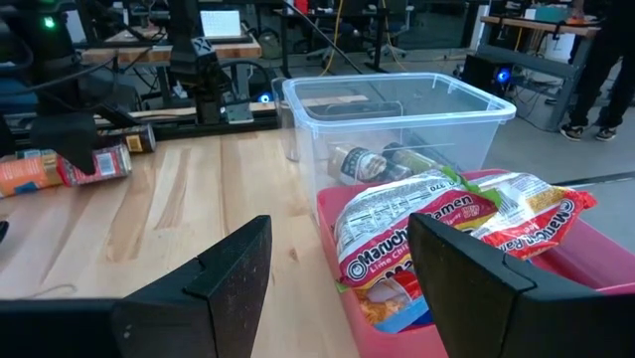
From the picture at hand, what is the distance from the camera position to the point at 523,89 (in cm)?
331.9

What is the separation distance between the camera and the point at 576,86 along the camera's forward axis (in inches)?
104.37

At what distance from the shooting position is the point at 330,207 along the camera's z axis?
35.4 centimetres

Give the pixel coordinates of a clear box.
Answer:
(397, 129)

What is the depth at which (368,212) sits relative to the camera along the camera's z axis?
27.2cm

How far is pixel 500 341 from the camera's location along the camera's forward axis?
0.069 m

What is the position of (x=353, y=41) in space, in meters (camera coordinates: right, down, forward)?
(0.488, -1.879, 4.417)

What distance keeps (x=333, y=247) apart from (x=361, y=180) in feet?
0.318

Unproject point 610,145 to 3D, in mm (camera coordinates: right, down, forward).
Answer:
(2365, -268, 2583)

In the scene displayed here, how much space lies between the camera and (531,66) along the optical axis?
280.6 cm

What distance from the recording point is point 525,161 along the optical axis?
2337 millimetres

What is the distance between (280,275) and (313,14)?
13.831ft

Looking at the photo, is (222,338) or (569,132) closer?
(222,338)

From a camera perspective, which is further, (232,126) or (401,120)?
(232,126)

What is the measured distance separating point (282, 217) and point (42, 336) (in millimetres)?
399

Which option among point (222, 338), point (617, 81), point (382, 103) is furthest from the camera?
point (617, 81)

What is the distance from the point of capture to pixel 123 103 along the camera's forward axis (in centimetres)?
45.1

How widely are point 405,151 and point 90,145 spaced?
0.371 meters
